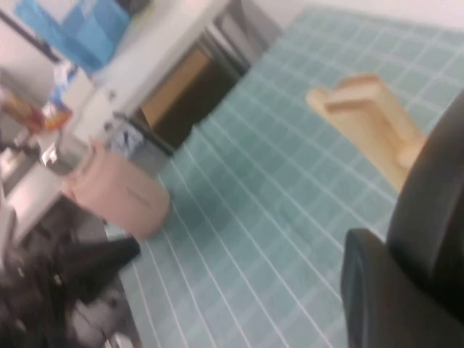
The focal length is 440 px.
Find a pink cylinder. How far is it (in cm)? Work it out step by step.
Position in the image: (117, 191)
Opposite edges: (78, 165), (162, 222)
Span in the image = √((162 − 78)² + (222 − 165)²) = 102 px
True span ≈ 18.2 cm
Distance = focal length × true span ÷ span in the image = 440 × 18.2 ÷ 102 = 78.5 cm
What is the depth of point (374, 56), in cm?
70.0
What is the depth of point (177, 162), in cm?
91.9
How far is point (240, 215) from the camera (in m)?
0.686
